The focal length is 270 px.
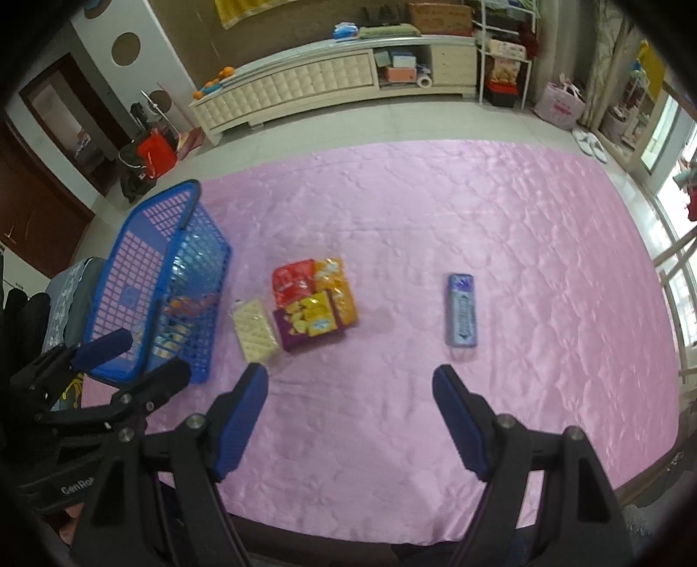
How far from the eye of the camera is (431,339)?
26.8 cm

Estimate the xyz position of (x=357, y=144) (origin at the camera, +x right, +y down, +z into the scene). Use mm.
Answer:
(34, -696, 1088)

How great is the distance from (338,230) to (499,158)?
302mm

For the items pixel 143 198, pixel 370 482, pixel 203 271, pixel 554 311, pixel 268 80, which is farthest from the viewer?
pixel 143 198

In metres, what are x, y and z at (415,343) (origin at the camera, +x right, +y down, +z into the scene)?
(0.068, 0.049, 0.271)

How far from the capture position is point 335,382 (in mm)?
270

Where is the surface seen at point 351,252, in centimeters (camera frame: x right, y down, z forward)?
(0.1, -5.5, 33.2)

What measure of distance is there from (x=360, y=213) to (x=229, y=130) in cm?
174.1

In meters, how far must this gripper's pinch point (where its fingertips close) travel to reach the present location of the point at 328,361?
0.157

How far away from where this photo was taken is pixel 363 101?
49.68 inches

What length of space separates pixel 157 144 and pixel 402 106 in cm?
164.4

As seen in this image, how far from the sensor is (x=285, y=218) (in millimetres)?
380

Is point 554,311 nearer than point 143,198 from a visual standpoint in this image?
Yes

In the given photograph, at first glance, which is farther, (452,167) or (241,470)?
(452,167)

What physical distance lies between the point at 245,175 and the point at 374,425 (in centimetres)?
47.8

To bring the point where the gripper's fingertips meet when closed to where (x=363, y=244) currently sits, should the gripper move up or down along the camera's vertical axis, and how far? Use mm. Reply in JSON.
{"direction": "up", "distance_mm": 102}

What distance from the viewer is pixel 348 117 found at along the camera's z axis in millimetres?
1206

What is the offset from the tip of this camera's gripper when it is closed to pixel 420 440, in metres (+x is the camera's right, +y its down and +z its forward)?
(0.067, 0.105, 0.099)

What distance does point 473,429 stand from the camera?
70 millimetres

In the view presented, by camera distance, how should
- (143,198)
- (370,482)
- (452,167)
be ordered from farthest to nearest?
(143,198) > (452,167) > (370,482)

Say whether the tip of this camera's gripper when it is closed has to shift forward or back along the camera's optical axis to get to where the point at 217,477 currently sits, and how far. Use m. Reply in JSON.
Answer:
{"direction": "back", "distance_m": 0.073}

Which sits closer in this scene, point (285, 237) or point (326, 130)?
point (285, 237)

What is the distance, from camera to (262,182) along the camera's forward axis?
0.432 metres

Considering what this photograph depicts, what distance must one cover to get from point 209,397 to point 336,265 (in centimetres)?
23.3

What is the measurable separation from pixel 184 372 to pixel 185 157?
6.722ft

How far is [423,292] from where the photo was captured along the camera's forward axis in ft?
0.957

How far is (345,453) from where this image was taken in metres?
0.236
